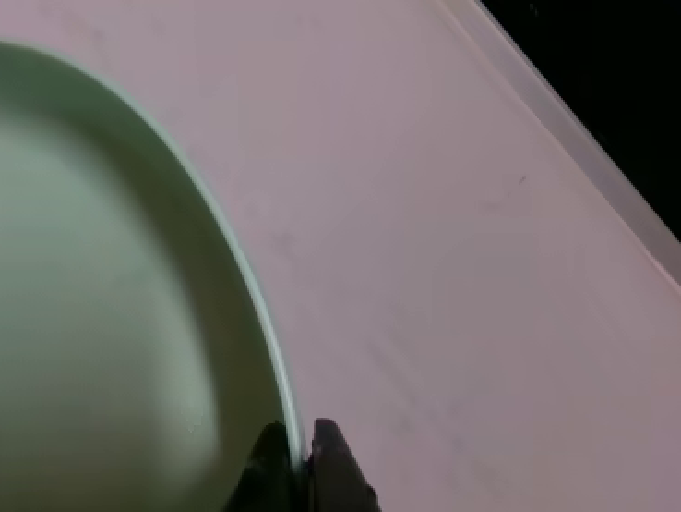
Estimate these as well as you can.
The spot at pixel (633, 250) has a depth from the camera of 455mm.
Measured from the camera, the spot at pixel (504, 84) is 459mm away.
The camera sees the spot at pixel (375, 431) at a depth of 524mm.
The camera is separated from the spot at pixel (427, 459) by 522mm.
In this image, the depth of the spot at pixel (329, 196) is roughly 473mm.
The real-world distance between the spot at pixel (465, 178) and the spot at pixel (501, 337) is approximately 128mm.
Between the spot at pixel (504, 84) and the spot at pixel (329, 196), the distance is 156mm.
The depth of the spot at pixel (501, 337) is 481mm.
